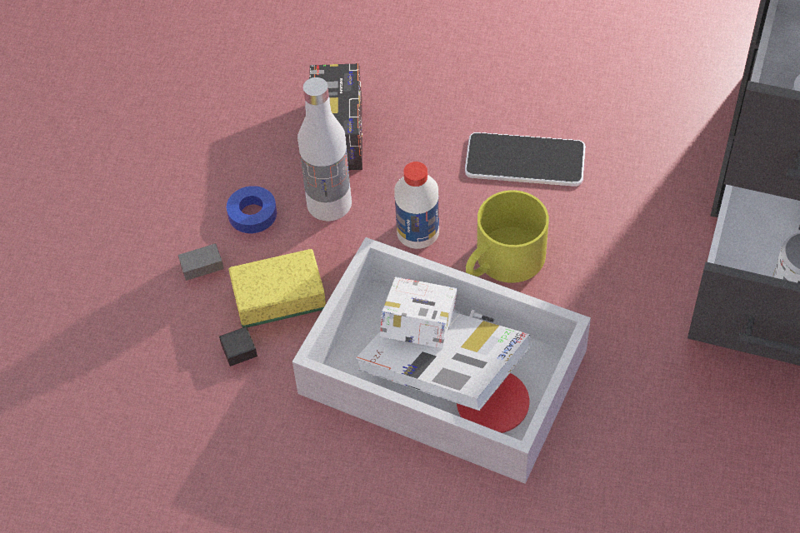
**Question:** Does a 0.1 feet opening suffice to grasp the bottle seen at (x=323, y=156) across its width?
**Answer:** no

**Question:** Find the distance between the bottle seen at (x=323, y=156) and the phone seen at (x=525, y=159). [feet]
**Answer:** 1.0 feet

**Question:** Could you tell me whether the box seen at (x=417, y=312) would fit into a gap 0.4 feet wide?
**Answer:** yes

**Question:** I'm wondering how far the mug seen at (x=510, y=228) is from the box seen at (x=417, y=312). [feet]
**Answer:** 0.8 feet

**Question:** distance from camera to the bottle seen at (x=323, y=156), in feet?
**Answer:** 6.0 feet

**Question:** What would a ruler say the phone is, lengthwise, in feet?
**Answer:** 0.5 feet

